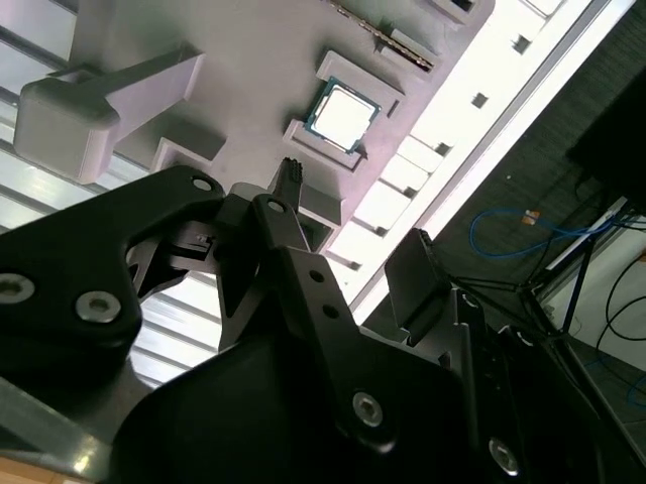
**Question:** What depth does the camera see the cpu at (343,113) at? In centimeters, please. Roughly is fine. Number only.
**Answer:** 25

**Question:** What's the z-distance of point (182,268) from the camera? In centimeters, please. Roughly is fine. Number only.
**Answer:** 10

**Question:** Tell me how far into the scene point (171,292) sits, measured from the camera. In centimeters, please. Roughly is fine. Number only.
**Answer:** 36

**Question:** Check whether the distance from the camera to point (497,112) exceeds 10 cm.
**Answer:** Yes.

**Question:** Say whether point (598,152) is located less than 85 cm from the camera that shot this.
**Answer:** No.

